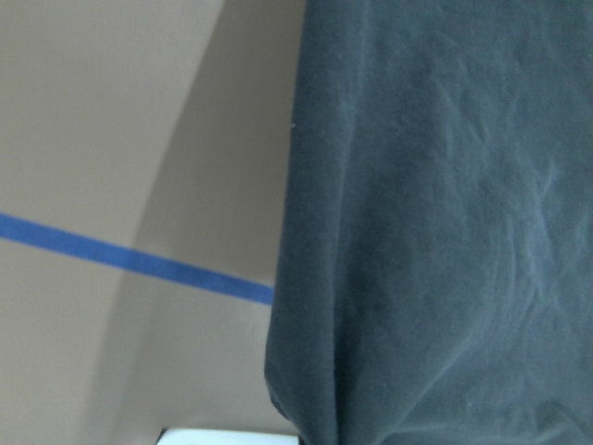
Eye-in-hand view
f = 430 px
> Checking: how far is the spot at pixel (x=52, y=307) from my camera right now?
A: 185 millimeters
B: 274 millimeters
C: 406 millimeters
A
> Checking: how far is the spot at pixel (x=576, y=43) from my camera right now?
A: 145 millimeters
B: 230 millimeters
B
> Checking: how far is the spot at pixel (x=495, y=175) from my camera right now?
A: 143 millimeters
B: 226 millimeters
B
> Checking: how far is the spot at pixel (x=5, y=358) from my camera right now?
A: 390 millimeters
B: 127 millimeters
C: 185 millimeters
D: 269 millimeters
C
> Checking: how far is the spot at pixel (x=532, y=282) from my camera right now?
A: 82 millimeters
B: 142 millimeters
C: 247 millimeters
C
> Checking: how far is the spot at pixel (x=28, y=186) from my camera right now?
A: 42 millimeters
B: 84 millimeters
C: 21 millimeters
D: 167 millimeters
D
> Camera-to-spot at pixel (x=167, y=81) range?
A: 305 millimeters
B: 172 millimeters
C: 55 millimeters
D: 97 millimeters
B
